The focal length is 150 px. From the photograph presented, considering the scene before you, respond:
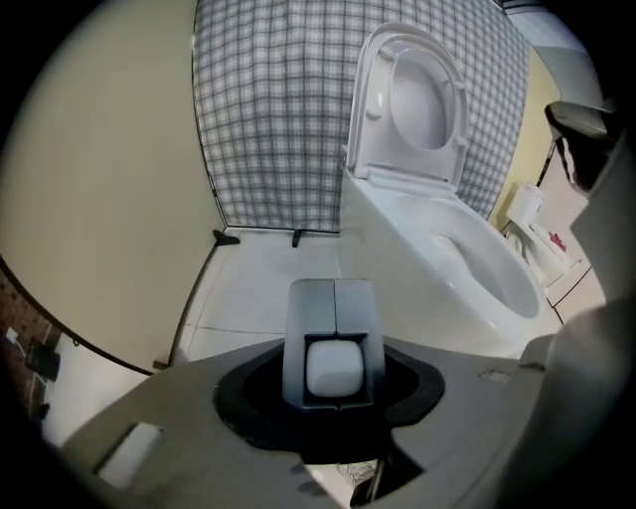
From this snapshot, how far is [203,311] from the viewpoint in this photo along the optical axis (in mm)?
480

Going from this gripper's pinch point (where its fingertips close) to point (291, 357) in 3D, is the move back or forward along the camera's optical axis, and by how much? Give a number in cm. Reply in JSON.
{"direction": "back", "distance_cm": 4.0}

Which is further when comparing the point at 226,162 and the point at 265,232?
the point at 265,232

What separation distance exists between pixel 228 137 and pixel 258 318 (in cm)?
78.1

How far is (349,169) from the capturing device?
36.8 cm

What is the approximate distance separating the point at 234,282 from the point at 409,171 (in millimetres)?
761

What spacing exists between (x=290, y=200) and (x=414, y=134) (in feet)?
1.887

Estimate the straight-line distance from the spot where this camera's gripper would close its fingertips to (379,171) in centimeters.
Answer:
39.2

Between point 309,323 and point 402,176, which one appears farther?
point 402,176

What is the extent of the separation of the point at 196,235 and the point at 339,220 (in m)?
0.707

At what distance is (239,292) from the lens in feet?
1.829

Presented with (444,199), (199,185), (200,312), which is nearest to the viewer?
(444,199)

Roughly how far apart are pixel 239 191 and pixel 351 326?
842 mm

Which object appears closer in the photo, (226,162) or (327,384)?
(327,384)

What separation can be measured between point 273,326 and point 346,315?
1.555 feet

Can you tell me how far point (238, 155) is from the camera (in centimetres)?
56.4

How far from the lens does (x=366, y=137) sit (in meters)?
0.311

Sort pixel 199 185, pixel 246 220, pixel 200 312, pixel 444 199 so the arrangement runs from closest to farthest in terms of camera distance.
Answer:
pixel 444 199 → pixel 200 312 → pixel 199 185 → pixel 246 220

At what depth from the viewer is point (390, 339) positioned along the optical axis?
0.287 feet

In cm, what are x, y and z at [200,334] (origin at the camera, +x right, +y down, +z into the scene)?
(-43.2, 27.6, 41.7)

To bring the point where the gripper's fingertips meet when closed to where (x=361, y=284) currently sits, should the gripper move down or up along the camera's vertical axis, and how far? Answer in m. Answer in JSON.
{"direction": "up", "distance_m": 0.036}

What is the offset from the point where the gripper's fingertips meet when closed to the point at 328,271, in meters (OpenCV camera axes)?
(0.025, 0.010, 0.550)

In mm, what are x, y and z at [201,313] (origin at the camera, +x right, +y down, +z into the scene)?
(-466, 218, 473)

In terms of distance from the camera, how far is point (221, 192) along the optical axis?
692 millimetres

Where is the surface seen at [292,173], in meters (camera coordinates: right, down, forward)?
(-0.127, -0.381, 0.617)

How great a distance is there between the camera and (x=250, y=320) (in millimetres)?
481

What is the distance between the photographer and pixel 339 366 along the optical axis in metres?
0.067
